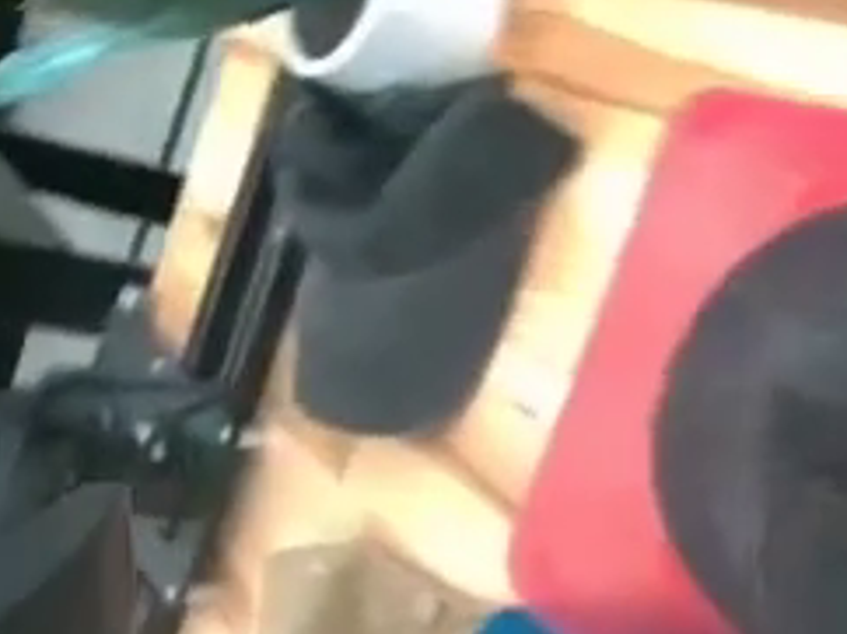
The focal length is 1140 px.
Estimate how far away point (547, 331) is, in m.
0.501
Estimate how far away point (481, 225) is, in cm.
51.1
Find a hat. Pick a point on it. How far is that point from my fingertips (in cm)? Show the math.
Where the fingertips would meet: pixel (462, 534), depth ≈ 10.9 cm
Hat: pixel (418, 173), depth ≈ 50.2 cm
Ahead = object depth − fingertip depth = 50.2 − 10.9 = 39.3 cm
Right of the fingertips ≈ 1.9 cm
Down from the fingertips ≈ -9.2 cm
Straight-line distance = √(ahead² + right² + down²) = √(39.3² + 1.9² + (-9.2)²) = 40.4 cm
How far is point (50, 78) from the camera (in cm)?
51.6
